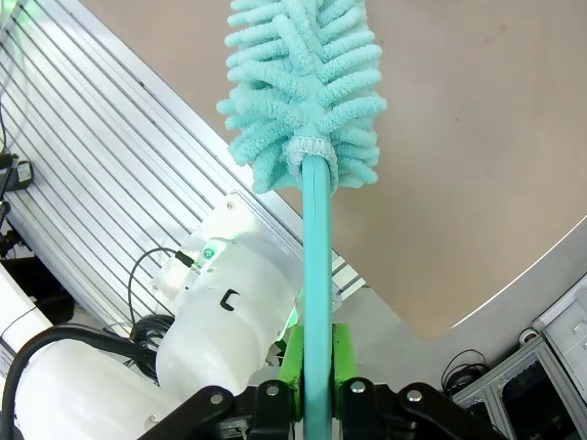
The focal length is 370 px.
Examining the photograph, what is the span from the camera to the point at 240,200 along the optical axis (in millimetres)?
528

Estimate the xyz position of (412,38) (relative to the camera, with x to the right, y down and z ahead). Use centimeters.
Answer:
(11.2, -17.5, 31.2)

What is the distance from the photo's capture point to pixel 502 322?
131.4 centimetres

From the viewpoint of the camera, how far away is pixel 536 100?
1.007 feet

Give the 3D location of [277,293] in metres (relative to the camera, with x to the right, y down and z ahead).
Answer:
(-0.022, 0.098, 0.490)

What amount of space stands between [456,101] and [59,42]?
0.620 meters

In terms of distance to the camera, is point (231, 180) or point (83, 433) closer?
point (83, 433)

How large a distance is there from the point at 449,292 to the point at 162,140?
44.4cm

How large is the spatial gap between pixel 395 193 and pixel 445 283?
11.8 cm

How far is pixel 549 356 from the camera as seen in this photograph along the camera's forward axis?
1102 mm

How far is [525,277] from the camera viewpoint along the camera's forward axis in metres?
1.245

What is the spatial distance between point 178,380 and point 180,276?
0.892 feet

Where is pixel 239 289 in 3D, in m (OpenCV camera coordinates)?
(-0.065, 0.082, 0.432)

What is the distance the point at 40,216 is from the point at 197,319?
474mm

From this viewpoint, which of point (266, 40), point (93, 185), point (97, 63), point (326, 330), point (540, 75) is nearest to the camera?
point (326, 330)

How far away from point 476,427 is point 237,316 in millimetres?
336

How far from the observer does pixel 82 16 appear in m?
0.483

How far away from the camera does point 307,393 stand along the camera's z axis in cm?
11.1

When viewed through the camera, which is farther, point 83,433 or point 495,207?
point 495,207

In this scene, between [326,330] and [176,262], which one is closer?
[326,330]

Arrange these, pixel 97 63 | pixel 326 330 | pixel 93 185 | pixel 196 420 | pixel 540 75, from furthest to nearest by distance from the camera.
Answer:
pixel 93 185 > pixel 97 63 > pixel 540 75 > pixel 326 330 > pixel 196 420

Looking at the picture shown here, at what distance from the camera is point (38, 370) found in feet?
0.725

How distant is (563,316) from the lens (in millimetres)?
1209
